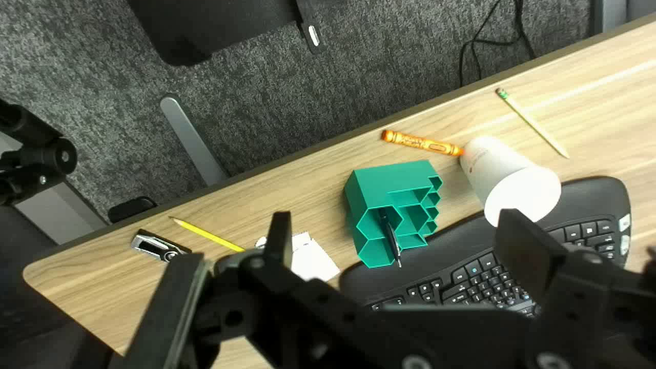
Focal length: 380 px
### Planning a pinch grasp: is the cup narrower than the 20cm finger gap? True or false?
true

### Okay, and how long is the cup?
12.7cm

